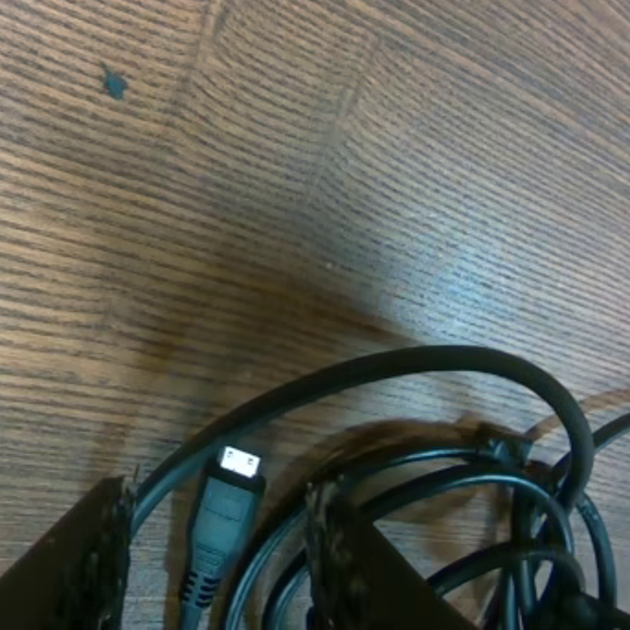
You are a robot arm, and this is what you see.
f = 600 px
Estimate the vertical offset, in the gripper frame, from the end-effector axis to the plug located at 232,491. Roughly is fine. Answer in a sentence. You'd move 3 cm down.
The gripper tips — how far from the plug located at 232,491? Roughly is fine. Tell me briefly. approx 5 cm
